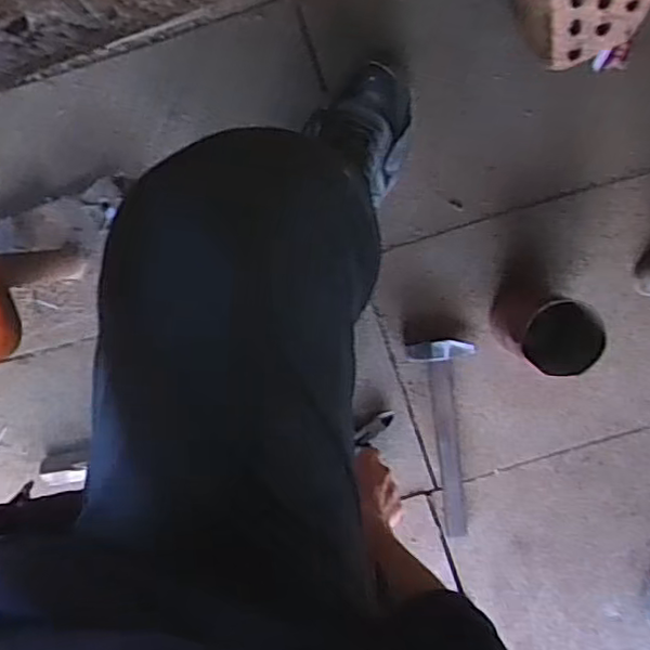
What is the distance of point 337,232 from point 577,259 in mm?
520

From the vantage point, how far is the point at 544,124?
749 millimetres

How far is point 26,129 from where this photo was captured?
0.765m

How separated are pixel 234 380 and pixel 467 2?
0.589 m

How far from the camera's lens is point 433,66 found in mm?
760

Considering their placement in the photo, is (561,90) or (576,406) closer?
(561,90)

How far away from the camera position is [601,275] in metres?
0.787

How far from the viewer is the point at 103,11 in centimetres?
37.5

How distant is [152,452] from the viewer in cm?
35.9

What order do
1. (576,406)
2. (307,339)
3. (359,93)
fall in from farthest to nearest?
(576,406) → (359,93) → (307,339)

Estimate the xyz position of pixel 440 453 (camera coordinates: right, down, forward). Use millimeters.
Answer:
(138, 153, 821)

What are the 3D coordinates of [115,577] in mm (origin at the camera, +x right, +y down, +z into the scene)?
(-113, 137, 371)

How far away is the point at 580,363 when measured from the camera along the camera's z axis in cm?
66.2

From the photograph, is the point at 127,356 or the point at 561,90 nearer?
the point at 127,356

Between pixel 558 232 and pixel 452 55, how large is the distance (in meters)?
0.228

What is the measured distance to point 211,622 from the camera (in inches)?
13.93

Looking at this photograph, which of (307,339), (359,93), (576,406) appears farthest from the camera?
(576,406)

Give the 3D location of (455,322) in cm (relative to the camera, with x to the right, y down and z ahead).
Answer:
(14.9, -0.3, 78.4)

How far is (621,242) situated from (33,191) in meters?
0.664

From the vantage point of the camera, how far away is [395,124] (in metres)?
0.714

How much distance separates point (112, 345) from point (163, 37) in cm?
52.5

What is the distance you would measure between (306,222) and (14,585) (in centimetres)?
24.3
